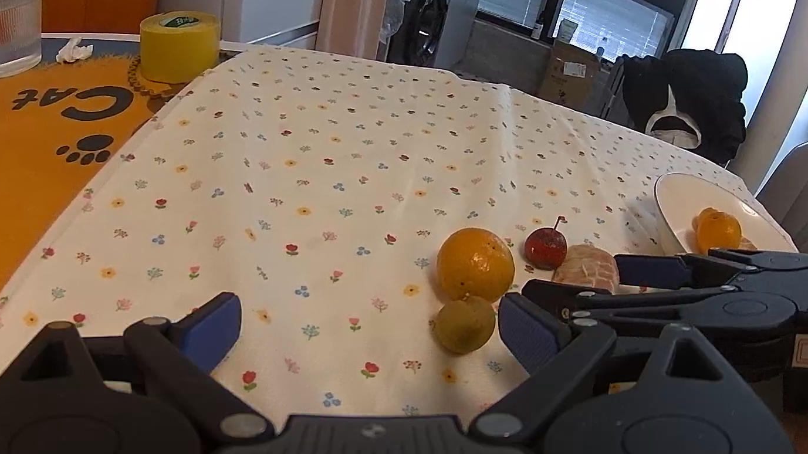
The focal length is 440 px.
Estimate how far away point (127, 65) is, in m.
0.380
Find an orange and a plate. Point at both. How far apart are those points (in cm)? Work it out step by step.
Orange: pixel (475, 261), depth ≈ 20.3 cm
Plate: pixel (684, 195), depth ≈ 31.3 cm
Offset across the image ≈ 22.7 cm
Depth offset = 31.3 - 20.3 = 11.0 cm
Total distance = sqrt(offset across the image^2 + depth offset^2) = sqrt(22.7^2 + 11.0^2) = 25.2 cm
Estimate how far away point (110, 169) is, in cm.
23.6
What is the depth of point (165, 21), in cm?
37.2
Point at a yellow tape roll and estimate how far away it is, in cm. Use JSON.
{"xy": [178, 41], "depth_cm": 34.9}
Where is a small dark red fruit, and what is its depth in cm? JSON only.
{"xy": [547, 248], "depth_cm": 24.4}
